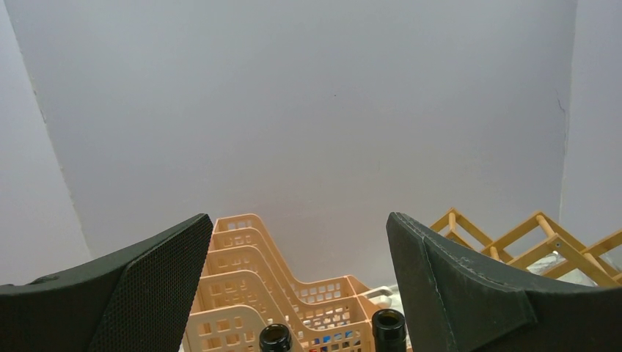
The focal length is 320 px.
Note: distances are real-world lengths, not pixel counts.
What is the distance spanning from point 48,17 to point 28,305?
0.72 meters

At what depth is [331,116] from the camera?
2.267 feet

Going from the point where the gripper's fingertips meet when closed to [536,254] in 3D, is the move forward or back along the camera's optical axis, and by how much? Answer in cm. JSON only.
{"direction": "forward", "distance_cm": 37.0}

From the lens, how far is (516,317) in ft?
0.19

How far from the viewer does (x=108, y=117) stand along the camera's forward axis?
0.61 meters

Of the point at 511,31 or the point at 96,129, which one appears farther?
the point at 511,31

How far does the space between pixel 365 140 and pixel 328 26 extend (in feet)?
0.83

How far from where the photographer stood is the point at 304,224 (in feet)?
2.42

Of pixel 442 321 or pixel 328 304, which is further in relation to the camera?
pixel 328 304

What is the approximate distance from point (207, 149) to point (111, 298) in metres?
0.61

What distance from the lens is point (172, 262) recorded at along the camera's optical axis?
108 millimetres

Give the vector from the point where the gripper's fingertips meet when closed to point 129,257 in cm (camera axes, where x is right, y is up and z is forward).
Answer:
(-4.5, -0.3, -6.0)

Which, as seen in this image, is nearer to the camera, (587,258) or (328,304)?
(587,258)

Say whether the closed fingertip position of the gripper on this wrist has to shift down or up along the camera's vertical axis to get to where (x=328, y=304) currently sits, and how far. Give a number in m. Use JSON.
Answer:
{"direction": "down", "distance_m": 0.235}

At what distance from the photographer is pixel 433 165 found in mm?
769

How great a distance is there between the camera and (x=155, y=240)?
0.10 m

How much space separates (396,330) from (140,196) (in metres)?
0.58

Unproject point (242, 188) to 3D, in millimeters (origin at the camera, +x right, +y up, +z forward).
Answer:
(-156, -18, 690)

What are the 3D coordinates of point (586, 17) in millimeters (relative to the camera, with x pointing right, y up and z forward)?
(644, 383, 746)

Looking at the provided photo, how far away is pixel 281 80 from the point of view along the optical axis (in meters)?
0.65

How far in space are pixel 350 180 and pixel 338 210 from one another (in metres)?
0.08

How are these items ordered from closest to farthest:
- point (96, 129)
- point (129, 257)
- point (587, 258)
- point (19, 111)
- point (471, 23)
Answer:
point (129, 257) → point (587, 258) → point (19, 111) → point (96, 129) → point (471, 23)

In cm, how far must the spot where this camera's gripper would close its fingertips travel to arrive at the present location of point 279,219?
58.3

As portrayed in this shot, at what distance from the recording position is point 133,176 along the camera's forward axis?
2.106 ft

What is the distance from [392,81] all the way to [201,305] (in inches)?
22.60

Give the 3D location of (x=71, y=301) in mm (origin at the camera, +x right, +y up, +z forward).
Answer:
(-49, -24, 63)

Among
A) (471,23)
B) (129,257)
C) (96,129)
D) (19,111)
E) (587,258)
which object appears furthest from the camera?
(471,23)
